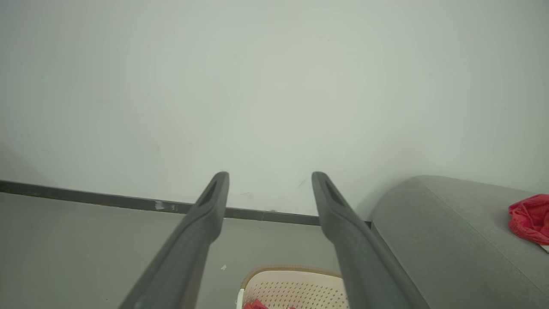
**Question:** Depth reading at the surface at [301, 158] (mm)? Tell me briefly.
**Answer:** Somewhere near 650 mm.

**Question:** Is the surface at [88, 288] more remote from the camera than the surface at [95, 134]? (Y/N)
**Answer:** N

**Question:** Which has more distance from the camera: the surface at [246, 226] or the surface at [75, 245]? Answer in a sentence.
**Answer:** I'd go with the surface at [246, 226].

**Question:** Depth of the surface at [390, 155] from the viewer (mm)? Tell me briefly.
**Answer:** Approximately 675 mm.

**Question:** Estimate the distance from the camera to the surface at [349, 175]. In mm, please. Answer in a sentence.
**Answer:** It's 702 mm away.

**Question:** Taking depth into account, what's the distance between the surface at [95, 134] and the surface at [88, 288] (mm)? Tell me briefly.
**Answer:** Somewhere around 367 mm.

